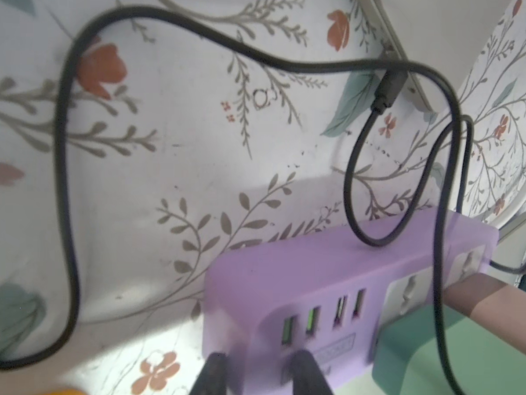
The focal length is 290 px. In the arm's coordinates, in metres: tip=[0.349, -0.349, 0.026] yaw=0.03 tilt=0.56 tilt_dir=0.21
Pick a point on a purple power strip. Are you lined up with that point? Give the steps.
Purple power strip: pixel (320, 279)
Where the gripper would land: (267, 366)
Offset right in the image ≈ 0.020 m
Offset up in the image ≈ 0.023 m
Image right, in the arm's axes = (cos(yaw), sin(yaw)) = (cos(0.03), sin(0.03)) = (1.000, 0.030)
Image up, in the arm's axes = (-sin(yaw), cos(yaw)) = (-0.030, 1.000)
Move = offset right × image right + offset up × image up = 0.020 × (1.000, 0.030) + 0.023 × (-0.030, 1.000) = (0.019, 0.024) m
New position = tip + move = (0.349, -0.349) + (0.019, 0.024) = (0.368, -0.325) m
Distance to move = √(0.019² + 0.024²) = 0.031 m
Lined up (within 0.02 m)? 0.031 ≥ 0.02, so no
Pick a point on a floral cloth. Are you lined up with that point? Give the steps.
Floral cloth: pixel (209, 148)
Where the gripper would land: (267, 366)
Offset right in the image ≈ -0.005 m
Offset up in the image ≈ 0.062 m
Image right, in the arm's axes = (cos(yaw), sin(yaw)) = (cos(0.03), sin(0.03)) = (1.000, 0.030)
Image up, in the arm's axes = (-sin(yaw), cos(yaw)) = (-0.030, 1.000)
Move = offset right × image right + offset up × image up = -0.005 × (1.000, 0.030) + 0.062 × (-0.030, 1.000) = (-0.007, 0.062) m
New position = tip + move = (0.349, -0.349) + (-0.007, 0.062) = (0.342, -0.287) m
Distance to move = √((-0.007)² + 0.062²) = 0.062 m
Lined up (within 0.02 m)? 0.062 ≥ 0.02, so no
